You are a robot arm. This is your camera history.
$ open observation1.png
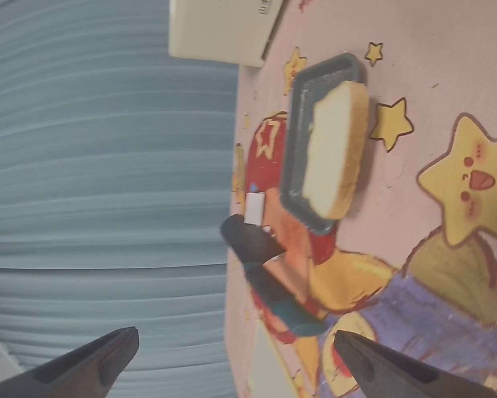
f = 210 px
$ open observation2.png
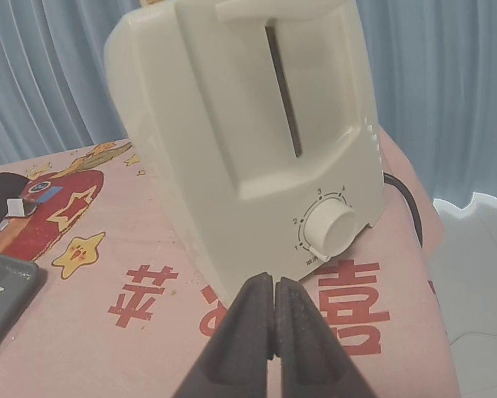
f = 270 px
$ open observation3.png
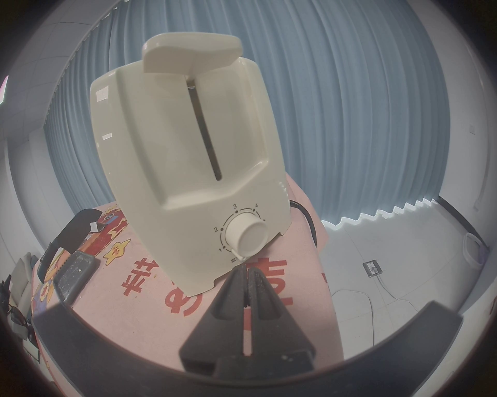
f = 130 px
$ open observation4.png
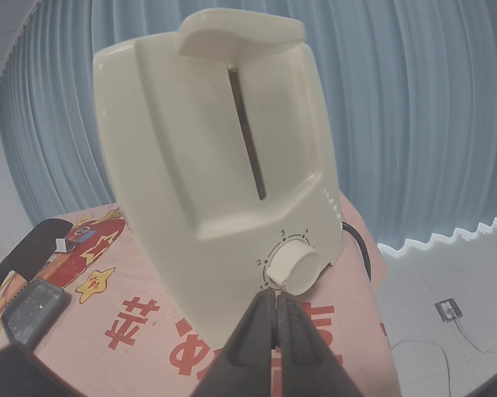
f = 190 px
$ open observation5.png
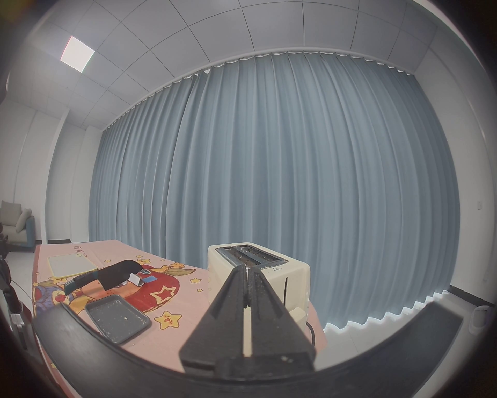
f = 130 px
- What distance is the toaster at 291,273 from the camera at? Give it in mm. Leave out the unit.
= 173
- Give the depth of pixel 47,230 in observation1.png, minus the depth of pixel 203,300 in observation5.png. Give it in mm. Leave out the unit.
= 527
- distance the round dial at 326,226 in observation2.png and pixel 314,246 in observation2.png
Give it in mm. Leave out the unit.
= 14
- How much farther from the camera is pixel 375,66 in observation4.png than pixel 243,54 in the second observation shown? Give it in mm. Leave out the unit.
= 480
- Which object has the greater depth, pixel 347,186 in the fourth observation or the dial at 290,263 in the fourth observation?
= pixel 347,186 in the fourth observation
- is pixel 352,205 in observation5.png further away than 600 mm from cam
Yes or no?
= yes
